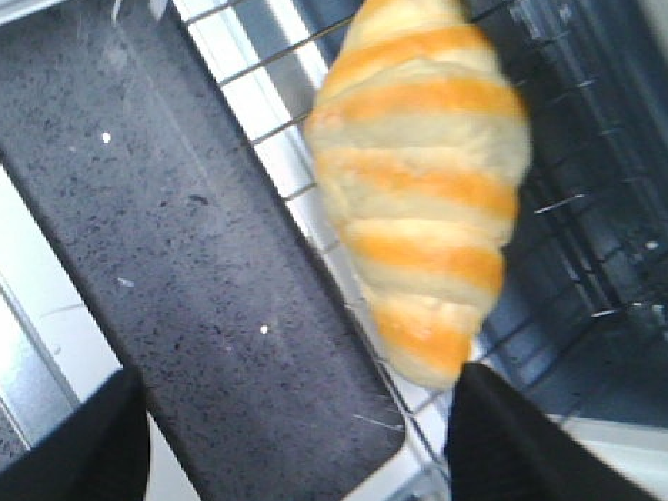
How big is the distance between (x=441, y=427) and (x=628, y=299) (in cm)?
11.5

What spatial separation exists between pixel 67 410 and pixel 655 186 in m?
0.30

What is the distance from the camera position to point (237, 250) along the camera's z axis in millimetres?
311

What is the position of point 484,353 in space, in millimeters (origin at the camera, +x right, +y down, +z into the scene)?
(64, 44, 301)

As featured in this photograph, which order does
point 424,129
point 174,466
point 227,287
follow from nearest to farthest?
point 424,129, point 174,466, point 227,287

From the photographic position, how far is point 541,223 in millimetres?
344

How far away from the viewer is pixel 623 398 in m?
0.30

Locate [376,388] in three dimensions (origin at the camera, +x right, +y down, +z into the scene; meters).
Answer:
(0.020, 0.066, 0.336)

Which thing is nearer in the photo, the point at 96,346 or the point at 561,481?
the point at 561,481

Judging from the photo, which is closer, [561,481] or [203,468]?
[561,481]

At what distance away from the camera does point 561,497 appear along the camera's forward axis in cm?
7.7

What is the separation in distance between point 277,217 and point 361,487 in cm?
12.2

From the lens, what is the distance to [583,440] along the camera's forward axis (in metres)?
0.28

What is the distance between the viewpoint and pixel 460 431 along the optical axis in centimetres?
11.0

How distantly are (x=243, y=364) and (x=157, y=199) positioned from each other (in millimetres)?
81

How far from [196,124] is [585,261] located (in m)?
0.20

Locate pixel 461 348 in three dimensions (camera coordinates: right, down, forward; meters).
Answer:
(0.044, 0.034, 0.243)

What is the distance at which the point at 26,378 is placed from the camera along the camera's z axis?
231mm

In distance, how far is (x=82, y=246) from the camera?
279 millimetres

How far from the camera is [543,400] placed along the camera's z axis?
0.32 m

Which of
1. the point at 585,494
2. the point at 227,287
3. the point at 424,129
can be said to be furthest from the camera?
the point at 227,287

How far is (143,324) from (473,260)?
0.14 metres
